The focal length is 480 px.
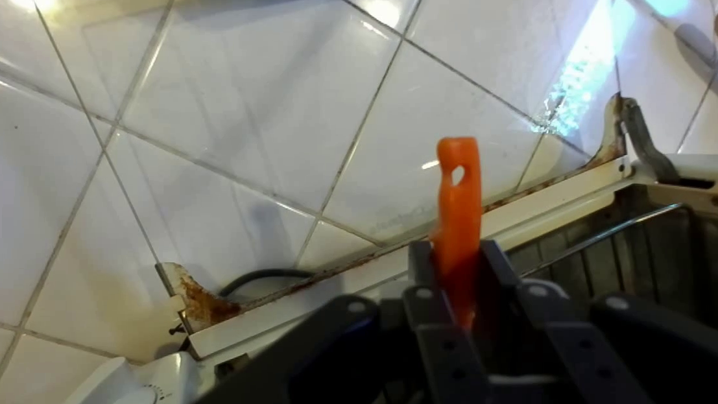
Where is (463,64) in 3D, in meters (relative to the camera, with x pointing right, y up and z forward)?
(0.061, 0.081, 0.280)

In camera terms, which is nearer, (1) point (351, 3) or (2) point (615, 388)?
(2) point (615, 388)

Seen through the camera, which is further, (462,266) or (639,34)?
(639,34)

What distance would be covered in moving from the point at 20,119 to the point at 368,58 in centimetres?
17.0

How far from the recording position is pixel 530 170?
304 millimetres

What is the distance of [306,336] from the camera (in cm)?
10.8

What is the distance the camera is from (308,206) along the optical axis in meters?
0.265

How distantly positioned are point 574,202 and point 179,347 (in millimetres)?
239

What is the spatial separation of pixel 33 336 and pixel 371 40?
229 millimetres

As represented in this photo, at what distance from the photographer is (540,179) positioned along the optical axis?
30.8 cm

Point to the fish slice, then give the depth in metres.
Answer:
(458, 199), 0.158 metres

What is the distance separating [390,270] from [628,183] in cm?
15.9

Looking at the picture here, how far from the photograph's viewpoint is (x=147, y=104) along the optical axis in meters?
0.236

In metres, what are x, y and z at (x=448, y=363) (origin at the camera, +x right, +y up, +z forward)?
(0.017, -0.031, 0.091)

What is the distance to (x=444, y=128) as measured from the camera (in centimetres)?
28.3

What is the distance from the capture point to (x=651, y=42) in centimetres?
32.2

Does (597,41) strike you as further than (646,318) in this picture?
Yes

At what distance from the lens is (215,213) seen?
252 mm
